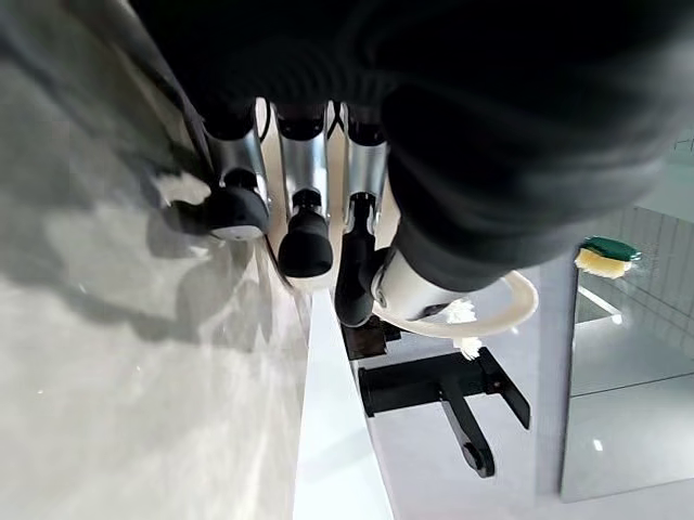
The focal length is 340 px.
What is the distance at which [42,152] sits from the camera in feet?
0.15

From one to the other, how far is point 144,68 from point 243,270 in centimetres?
6.6

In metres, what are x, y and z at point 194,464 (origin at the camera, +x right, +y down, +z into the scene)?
(-0.035, 0.040, 0.075)

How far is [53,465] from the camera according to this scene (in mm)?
41

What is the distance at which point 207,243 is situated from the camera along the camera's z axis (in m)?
0.10

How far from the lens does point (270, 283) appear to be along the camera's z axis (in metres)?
0.16

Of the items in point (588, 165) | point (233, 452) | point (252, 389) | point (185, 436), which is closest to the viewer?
point (588, 165)

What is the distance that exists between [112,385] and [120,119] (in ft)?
0.16

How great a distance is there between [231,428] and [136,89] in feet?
0.28

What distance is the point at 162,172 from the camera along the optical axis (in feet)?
0.26

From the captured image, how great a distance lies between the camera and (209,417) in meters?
0.08

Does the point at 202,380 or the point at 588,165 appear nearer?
the point at 588,165

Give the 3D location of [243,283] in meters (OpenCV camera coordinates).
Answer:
(-0.040, 0.001, 0.123)

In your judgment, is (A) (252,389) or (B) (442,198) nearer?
(B) (442,198)

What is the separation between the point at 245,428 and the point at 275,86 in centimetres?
9.5

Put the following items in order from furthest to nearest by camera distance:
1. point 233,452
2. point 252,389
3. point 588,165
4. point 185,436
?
point 252,389 > point 233,452 > point 185,436 > point 588,165

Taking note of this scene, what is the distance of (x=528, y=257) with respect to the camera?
2.63 inches

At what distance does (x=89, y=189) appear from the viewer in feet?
0.18

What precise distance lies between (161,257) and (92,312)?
23 millimetres

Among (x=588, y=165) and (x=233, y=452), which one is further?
(x=233, y=452)

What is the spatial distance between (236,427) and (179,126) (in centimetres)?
8.6

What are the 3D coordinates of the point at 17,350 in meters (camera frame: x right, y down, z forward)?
(-0.039, 0.008, 0.039)

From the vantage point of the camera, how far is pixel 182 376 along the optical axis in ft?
0.24
